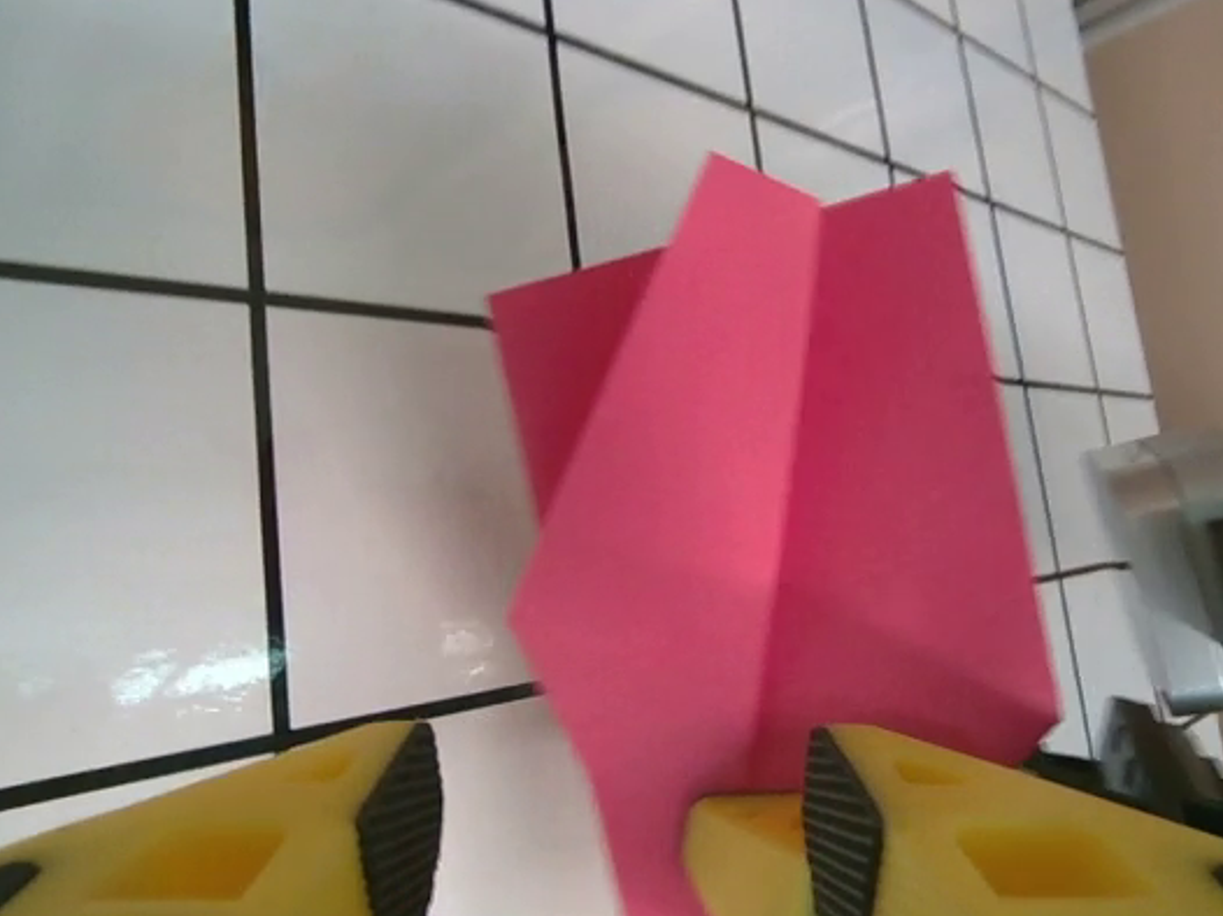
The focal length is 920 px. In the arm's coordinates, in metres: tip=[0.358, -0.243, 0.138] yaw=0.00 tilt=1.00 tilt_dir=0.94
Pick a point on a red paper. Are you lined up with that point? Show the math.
Red paper: at (782, 552)
Spot straight below the gripper: (189, 731)
Error right in the image ~ 0.069 m
Error up in the image ~ 0.033 m
Image right, in the arm's axes = (cos(yaw), sin(yaw)) = (cos(0.00), sin(0.00)) = (1.000, 0.000)
Image up, in the arm's axes = (-sin(yaw), cos(yaw)) = (0.000, 1.000)
Move = error right * image right + error up * image up = 0.069 * (1.000, 0.000) + 0.033 * (0.000, 1.000) = (0.069, 0.033) m
Goal = tip + move = (0.358, -0.243) + (0.069, 0.033) = (0.427, -0.210) m
Length of the move = sqrt(0.069**2 + 0.033**2) = 0.076 m
Lined up (within 0.02 m)? 0.076 >= 0.02, so no
